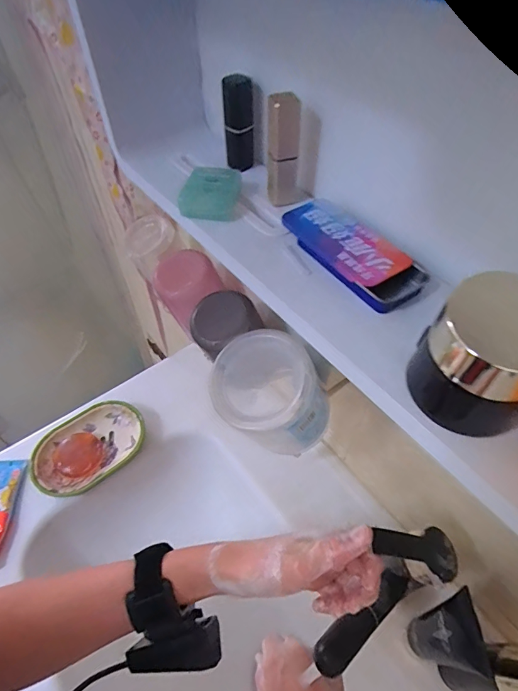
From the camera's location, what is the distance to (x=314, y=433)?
34.9cm

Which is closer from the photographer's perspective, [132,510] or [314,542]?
[314,542]

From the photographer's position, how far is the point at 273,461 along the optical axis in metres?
0.57

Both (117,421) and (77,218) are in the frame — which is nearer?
(117,421)

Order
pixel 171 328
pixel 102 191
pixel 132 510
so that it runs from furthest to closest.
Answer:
pixel 171 328
pixel 102 191
pixel 132 510

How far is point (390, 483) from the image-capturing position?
0.49 meters

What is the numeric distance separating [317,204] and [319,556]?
25.7 centimetres

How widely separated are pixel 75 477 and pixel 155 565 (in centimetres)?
28.6

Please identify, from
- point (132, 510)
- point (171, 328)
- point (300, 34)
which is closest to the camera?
point (300, 34)

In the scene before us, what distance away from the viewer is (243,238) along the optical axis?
0.991 ft

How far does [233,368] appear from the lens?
0.32 metres

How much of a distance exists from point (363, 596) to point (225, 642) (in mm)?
345

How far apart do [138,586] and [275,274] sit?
25.0 cm

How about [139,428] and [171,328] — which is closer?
[139,428]

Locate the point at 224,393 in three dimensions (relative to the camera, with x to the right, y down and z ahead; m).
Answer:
(-0.027, 0.037, 0.315)

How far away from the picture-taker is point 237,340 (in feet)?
1.09

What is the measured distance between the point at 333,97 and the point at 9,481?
0.58 meters

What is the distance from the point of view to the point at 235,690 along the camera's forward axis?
53.0 cm

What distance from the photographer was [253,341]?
1.065ft

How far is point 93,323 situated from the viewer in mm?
1212

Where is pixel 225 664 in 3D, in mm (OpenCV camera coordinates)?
(-45, 428, 541)

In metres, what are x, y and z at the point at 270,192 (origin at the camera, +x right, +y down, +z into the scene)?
(0.009, -0.123, 0.325)

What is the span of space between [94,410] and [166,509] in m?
0.18
